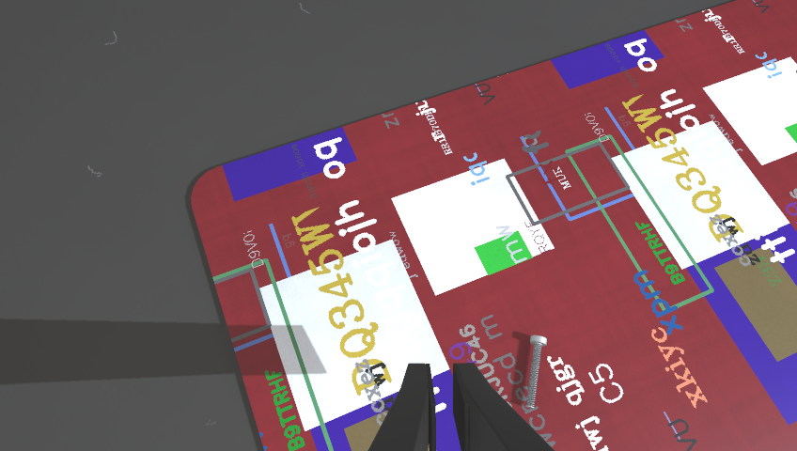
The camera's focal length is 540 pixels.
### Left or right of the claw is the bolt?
right

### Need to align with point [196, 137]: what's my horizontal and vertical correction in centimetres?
left: 9.7 cm; up: 7.8 cm

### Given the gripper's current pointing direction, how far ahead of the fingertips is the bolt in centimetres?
3.4 cm

